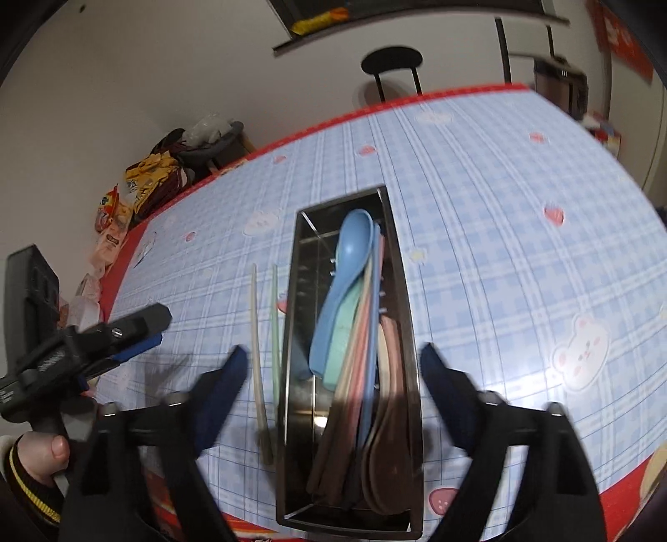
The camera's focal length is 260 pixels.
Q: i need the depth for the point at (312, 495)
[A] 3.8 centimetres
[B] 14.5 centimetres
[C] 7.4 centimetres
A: B
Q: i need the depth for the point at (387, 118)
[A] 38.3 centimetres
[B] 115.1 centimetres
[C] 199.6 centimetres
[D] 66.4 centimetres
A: A
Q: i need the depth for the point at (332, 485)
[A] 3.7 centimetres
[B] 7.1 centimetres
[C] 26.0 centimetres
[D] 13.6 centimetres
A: D
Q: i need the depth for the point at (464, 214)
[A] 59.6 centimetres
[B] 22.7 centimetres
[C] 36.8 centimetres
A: B
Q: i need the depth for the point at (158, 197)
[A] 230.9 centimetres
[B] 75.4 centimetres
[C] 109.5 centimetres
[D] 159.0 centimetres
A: B
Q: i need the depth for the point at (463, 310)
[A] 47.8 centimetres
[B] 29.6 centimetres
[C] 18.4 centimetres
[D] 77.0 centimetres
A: C
